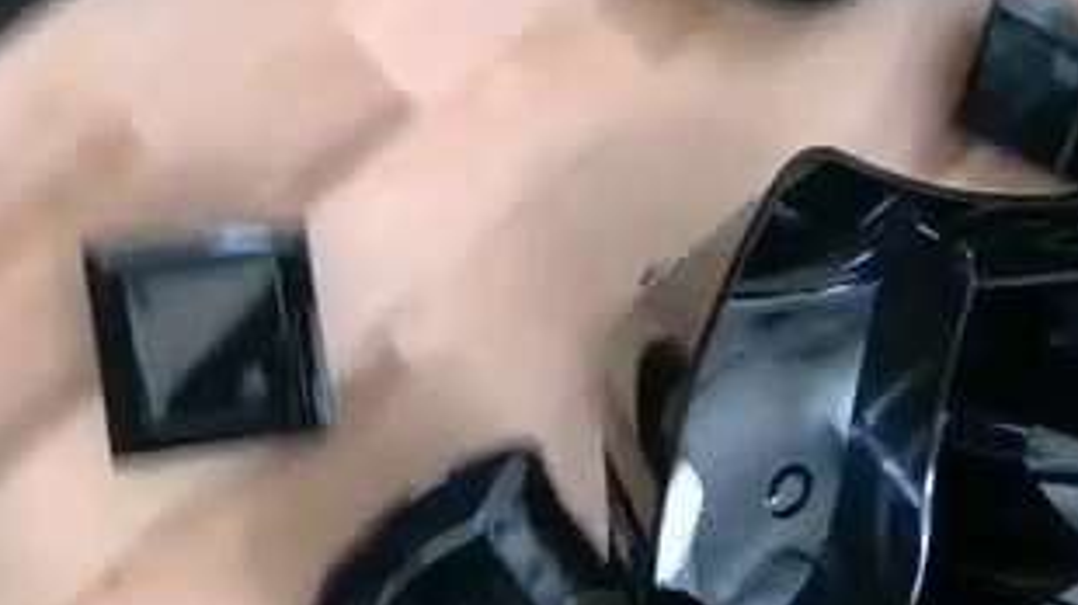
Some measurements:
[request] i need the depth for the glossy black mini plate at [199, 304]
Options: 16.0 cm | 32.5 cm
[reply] 32.5 cm
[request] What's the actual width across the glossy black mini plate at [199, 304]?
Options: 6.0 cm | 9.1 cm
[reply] 6.0 cm
